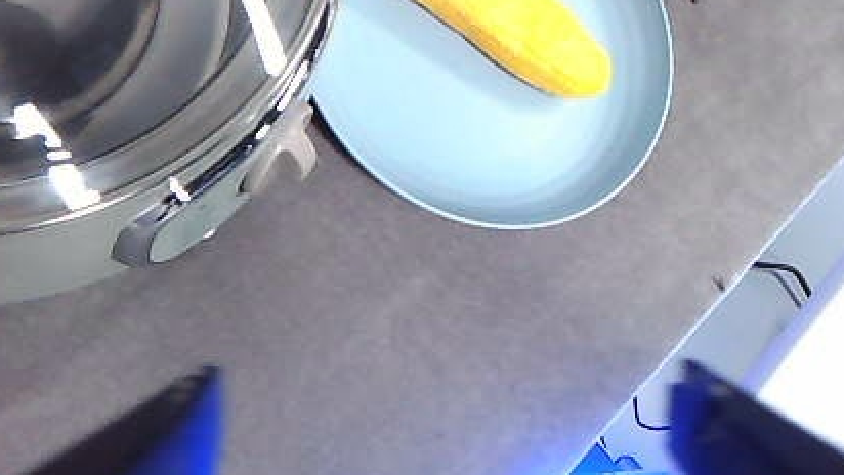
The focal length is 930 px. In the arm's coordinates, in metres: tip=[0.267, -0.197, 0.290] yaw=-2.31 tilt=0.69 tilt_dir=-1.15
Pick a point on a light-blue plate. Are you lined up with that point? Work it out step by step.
Light-blue plate: at (461, 138)
Spot straight below the gripper: (240, 442)
Error right in the image ≈ 0.097 m
Error up in the image ≈ 0.143 m
Image right, in the arm's axes = (cos(yaw), sin(yaw)) = (cos(-2.31), sin(-2.31)) = (-0.674, -0.739)
Image up, in the arm's axes = (-sin(yaw), cos(yaw)) = (0.739, -0.674)
Move = error right × image right + error up × image up = 0.097 × (-0.674, -0.739) + 0.143 × (0.739, -0.674) = (0.040, -0.168) m
Goal = tip + move = (0.267, -0.197) + (0.040, -0.168) = (0.307, -0.365) m
Length of the move = √(0.040² + (-0.168)²) = 0.173 m
Lined up (within 0.02 m)? 0.173 ≥ 0.02, so no
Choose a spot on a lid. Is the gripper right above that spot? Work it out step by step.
Lid: at (25, 41)
Spot straight below the gripper: (240, 442)
Error right in the image ≈ -0.092 m
Error up in the image ≈ 0.146 m
Image right, in the arm's axes = (cos(yaw), sin(yaw)) = (cos(-2.31), sin(-2.31)) = (-0.674, -0.739)
Image up, in the arm's axes = (-sin(yaw), cos(yaw)) = (0.739, -0.674)
Move = error right × image right + error up × image up = -0.092 × (-0.674, -0.739) + 0.146 × (0.739, -0.674) = (0.170, -0.030) m
Goal = tip + move = (0.267, -0.197) + (0.170, -0.030) = (0.437, -0.227) m
Length of the move = √(0.170² + (-0.030)²) = 0.173 m
Lined up (within 0.02 m)? 0.173 ≥ 0.02, so no
